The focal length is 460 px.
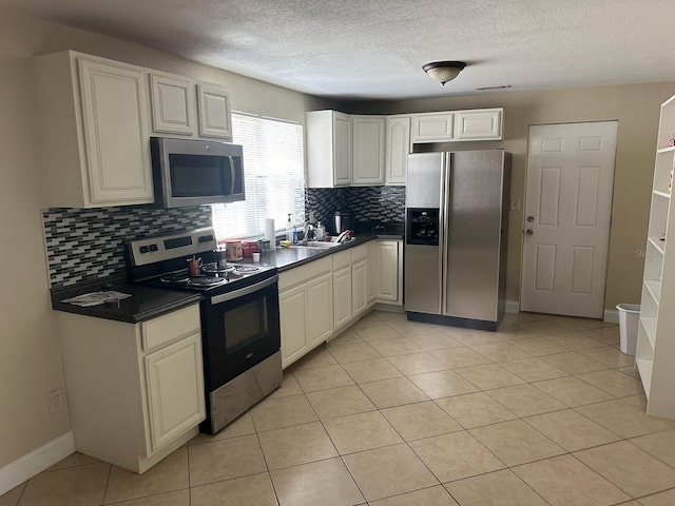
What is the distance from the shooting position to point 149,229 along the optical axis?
2.92 m

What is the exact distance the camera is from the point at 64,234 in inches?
95.8

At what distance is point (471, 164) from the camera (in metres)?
4.18

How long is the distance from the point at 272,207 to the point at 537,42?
2430 mm

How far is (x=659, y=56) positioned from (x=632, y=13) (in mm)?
1196

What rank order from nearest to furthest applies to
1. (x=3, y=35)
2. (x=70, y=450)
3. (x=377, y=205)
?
(x=3, y=35)
(x=70, y=450)
(x=377, y=205)

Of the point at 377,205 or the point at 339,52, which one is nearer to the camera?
the point at 339,52

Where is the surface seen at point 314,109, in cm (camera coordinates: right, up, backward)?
(-23, 149, -472)

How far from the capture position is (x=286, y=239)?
14.0ft

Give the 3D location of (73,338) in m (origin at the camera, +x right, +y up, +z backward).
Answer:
(-1.39, -0.45, -2.41)

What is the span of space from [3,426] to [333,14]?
8.45 feet

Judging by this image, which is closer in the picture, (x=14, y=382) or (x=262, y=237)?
(x=14, y=382)

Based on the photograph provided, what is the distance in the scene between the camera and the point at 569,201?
462 cm

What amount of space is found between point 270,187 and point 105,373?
2229mm

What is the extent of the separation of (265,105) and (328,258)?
4.67 feet

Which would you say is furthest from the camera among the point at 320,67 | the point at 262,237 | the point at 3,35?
the point at 262,237

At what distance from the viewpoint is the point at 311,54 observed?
2973mm

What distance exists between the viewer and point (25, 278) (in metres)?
2.27

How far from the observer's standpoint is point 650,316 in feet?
11.0

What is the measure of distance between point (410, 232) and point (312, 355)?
5.20 feet

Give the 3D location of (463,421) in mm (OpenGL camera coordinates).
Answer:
(773, -1032, -2803)

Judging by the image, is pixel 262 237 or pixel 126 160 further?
pixel 262 237

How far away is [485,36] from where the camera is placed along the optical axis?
2.63m
